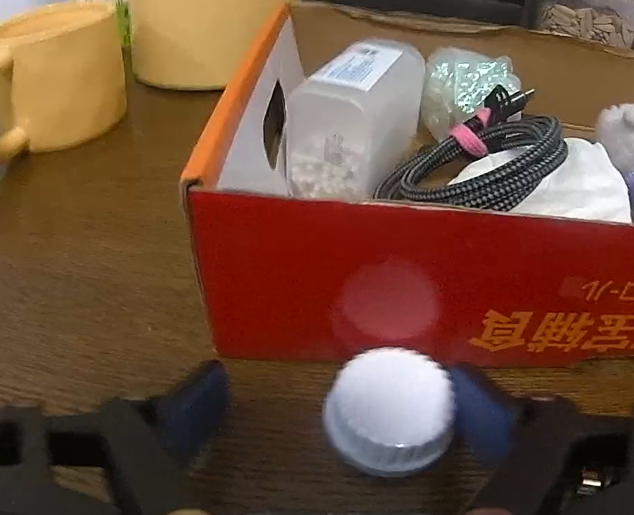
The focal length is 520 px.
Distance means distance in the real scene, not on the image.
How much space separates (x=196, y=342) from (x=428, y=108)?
185 mm

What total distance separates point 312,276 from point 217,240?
0.094ft

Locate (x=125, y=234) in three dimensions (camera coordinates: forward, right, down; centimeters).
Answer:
(23.2, -9.0, -1.0)

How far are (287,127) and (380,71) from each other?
4.9 cm

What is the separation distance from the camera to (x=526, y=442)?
8.3 centimetres

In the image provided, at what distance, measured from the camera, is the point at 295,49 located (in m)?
0.313

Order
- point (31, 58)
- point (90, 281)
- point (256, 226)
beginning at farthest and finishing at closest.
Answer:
point (31, 58)
point (90, 281)
point (256, 226)

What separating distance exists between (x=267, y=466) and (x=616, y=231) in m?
0.124

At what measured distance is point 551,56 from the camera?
309 mm

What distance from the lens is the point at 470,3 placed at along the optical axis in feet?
1.389

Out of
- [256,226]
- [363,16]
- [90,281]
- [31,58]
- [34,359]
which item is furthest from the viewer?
[363,16]

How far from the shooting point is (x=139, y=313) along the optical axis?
7.67 inches

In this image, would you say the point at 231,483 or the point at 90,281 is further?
the point at 90,281

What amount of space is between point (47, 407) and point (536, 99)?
0.347m

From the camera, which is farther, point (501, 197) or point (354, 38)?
point (354, 38)

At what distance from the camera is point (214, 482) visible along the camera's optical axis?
142 mm

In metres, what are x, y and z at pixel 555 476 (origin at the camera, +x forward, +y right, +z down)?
(0.071, 0.038, 0.035)

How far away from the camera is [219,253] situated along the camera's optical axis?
0.144m

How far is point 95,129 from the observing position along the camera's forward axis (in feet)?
0.998

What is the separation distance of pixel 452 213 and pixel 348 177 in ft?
0.337

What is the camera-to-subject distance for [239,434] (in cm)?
15.6

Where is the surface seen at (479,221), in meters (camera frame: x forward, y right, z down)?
(0.129, 0.042, -0.009)
